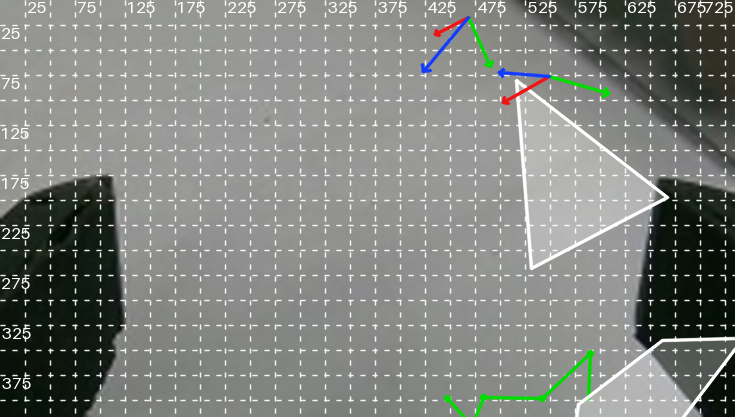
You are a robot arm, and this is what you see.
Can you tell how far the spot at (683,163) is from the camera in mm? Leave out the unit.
271
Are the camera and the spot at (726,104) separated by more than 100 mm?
yes
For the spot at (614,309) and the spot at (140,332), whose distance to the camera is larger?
spot at (614,309)
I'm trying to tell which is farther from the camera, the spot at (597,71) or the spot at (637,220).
spot at (597,71)
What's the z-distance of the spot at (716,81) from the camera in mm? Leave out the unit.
260
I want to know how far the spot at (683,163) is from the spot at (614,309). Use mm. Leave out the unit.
73
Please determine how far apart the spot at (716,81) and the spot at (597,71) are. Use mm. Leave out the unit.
46
